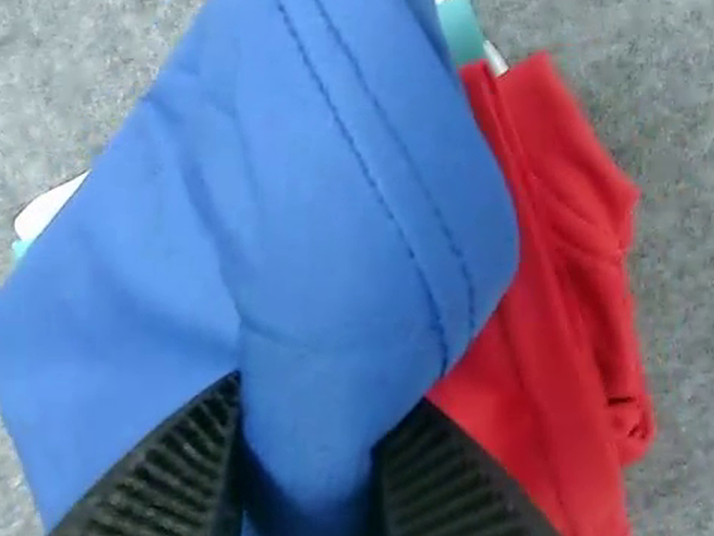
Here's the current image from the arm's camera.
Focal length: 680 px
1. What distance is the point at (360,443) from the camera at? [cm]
11 centimeters
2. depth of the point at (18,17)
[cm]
27 centimeters
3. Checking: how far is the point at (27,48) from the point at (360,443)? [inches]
9 inches
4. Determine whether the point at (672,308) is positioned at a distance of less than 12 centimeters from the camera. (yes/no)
no
